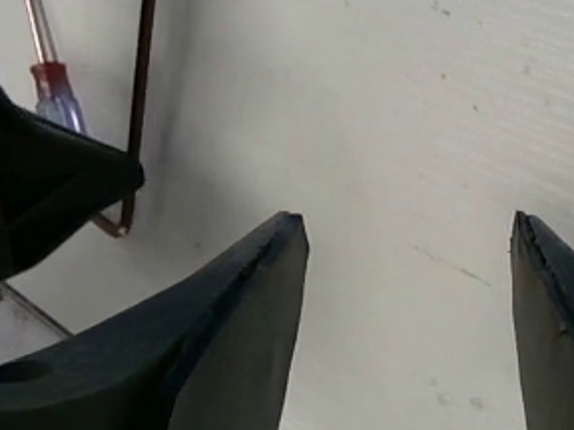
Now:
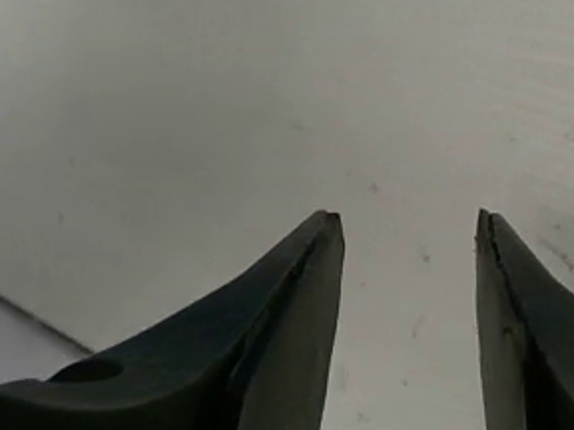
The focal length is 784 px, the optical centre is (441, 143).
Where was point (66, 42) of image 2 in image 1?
[207, 129]
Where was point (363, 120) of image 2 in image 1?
hidden
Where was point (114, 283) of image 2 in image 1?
hidden
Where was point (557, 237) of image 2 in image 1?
out of view
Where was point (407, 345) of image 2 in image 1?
out of view
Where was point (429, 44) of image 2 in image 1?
out of view
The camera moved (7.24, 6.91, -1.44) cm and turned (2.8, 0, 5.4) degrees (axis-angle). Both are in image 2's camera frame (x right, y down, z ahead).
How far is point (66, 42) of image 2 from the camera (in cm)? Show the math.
In image 1: (207, 129)
Lens distortion: small
Without the rotation = (207, 129) rotated by (-2.8, 0, -5.4) degrees = (208, 189)
Parallax in y = 189 - 42 = 147 px
Pixels from centre = 189 - 143 = 46 px
Depth = (focal length * move down - pixels from centre * move ahead) / parallax = (784 * 6.91 - 46 * (-1.44)) / 147 = (5417.44 - (-66.24)) / 147 = 5483.68 / 147 = 37.3 cm
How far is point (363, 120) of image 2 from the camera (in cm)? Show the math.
In image 1: hidden, so can't triangulate
Depth by eye ~ 28.9 cm
